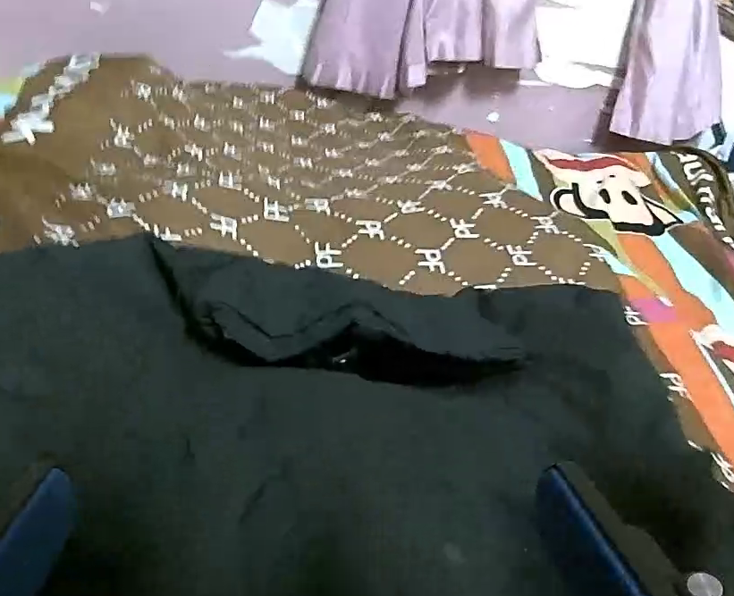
Q1. Guess how far the surface at (628, 591) is from the lens. (Unit: cm) A rough figure will do.
A1. 7 cm.

Q2. Find the real distance, not the image one, between the surface at (260, 371) and the surface at (565, 510). (Unit: cm) A rough figure will do.
A2. 23 cm.

Q3. Is the surface at (681, 40) nearer to the camera than the surface at (565, 510), or the other way round?
A3. The surface at (565, 510).

Q4. Camera distance of the surface at (409, 390)? (Unit: cm) A rough figure will do.
A4. 32 cm.

